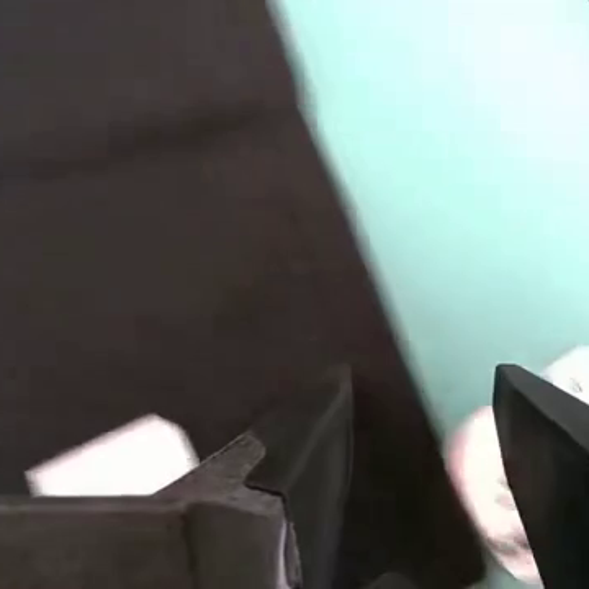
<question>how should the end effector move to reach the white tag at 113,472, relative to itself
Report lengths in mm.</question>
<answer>left 64 millimeters, then down 16 millimeters, then back 6 millimeters</answer>
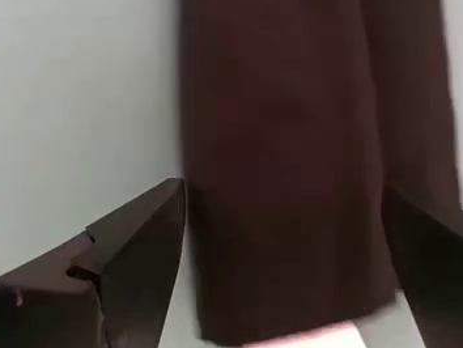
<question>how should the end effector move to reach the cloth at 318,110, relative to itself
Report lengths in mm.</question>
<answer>right 15 millimeters, then up 13 millimeters, then forward 31 millimeters</answer>
